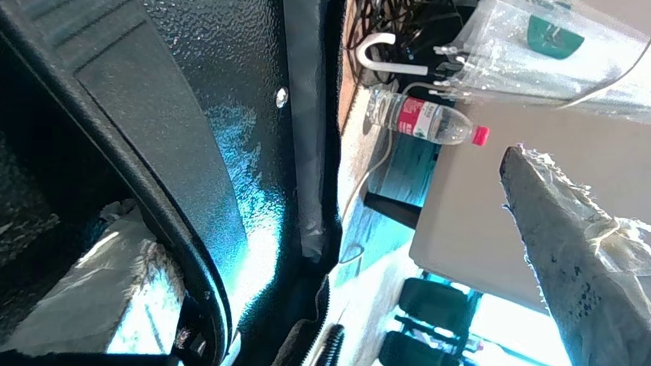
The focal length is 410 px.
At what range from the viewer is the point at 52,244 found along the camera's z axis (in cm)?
22.8

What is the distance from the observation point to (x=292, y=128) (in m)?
0.41

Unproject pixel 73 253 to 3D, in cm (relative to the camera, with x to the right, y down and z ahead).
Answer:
(-14.9, 4.2, 23.9)

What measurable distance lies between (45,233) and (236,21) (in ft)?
0.61

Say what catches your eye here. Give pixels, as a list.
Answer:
- black hard case (185, 111)

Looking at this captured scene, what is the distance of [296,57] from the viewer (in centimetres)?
36.4

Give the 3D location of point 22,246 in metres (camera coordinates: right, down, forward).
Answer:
(-0.160, 0.033, 0.214)

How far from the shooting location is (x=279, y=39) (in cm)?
35.4

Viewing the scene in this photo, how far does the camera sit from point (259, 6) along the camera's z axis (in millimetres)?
319

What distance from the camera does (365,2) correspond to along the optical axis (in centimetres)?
49.3

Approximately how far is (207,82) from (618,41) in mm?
515

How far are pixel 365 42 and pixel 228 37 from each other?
0.845ft

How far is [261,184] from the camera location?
0.39 m

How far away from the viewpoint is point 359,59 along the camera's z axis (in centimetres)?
52.6
